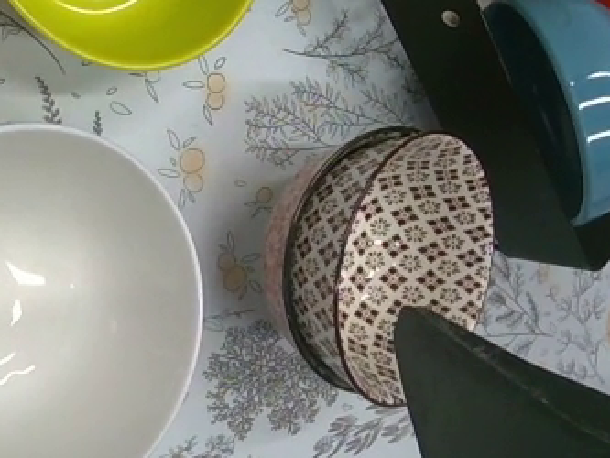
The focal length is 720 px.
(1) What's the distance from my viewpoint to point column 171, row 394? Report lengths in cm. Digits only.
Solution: 23.4
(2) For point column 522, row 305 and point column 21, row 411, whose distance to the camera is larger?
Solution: point column 522, row 305
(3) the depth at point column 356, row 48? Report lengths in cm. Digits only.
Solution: 36.7
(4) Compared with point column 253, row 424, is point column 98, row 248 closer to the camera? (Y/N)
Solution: Y
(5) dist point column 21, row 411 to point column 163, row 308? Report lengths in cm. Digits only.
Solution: 5.9
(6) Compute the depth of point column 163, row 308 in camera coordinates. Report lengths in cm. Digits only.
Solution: 23.7
